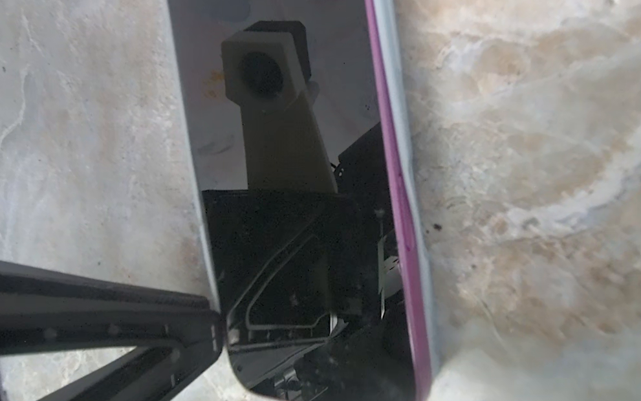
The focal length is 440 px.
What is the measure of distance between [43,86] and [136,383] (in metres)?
0.132

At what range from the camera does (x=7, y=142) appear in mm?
225

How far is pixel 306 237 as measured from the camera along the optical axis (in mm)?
125

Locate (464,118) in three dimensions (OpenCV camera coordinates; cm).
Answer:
(3.6, -2.0, 10.6)

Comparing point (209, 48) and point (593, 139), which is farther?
point (209, 48)

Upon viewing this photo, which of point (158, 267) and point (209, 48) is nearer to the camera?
point (209, 48)

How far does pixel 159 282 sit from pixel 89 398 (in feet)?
0.163

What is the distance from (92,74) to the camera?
0.183m

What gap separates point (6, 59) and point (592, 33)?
23.7 cm

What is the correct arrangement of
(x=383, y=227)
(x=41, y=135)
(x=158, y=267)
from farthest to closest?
(x=41, y=135) > (x=158, y=267) > (x=383, y=227)

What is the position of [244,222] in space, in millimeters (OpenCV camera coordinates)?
(-22, 6, 136)

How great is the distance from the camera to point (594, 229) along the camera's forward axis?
94 mm

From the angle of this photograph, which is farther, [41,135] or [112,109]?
[41,135]

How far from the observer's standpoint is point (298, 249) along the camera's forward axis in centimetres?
12.7

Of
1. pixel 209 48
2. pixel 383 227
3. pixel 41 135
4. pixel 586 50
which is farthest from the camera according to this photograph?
pixel 41 135

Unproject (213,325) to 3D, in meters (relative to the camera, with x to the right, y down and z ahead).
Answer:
(-0.033, 0.038, 0.148)

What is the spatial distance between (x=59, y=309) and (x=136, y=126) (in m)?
0.073

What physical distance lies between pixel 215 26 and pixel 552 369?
12.7 cm

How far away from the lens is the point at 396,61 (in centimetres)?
10.7

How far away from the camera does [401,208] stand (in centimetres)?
10.8

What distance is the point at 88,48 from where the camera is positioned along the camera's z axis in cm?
18.2

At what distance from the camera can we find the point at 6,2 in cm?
20.8

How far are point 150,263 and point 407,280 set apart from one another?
11.4cm
